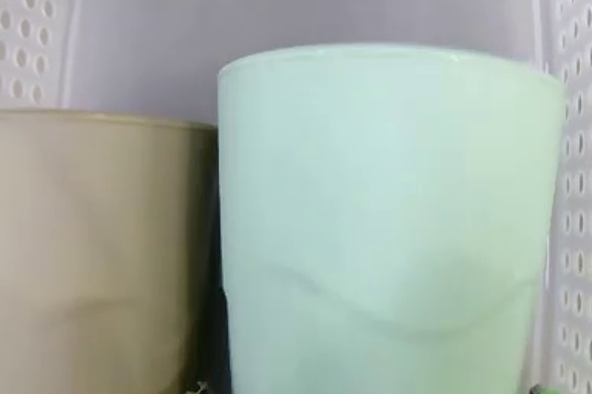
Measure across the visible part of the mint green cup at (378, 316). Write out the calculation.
True size ≈ 6.6 cm
Endpoints: (230, 316), (532, 316)
Size in the image = 532 − 230 = 302 px
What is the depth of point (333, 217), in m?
0.101
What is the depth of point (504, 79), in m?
0.098
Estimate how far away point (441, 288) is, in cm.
10.4
